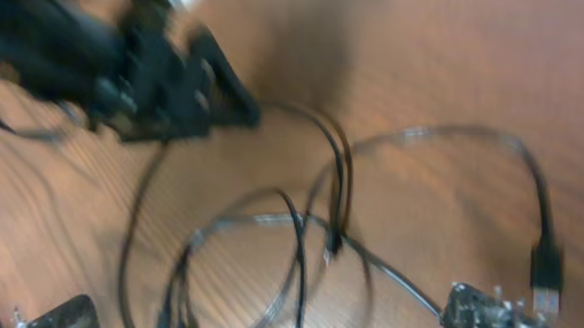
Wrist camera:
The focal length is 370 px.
How far is the plug @ (547, 279) from where the picture was taken in centimetres? A rough figure will do. Return JSON.
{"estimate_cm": 23}
Figure out the length of the plug @ (547, 279). (Unit: centimetres) A rough figure will do. Return JSON.
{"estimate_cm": 5}
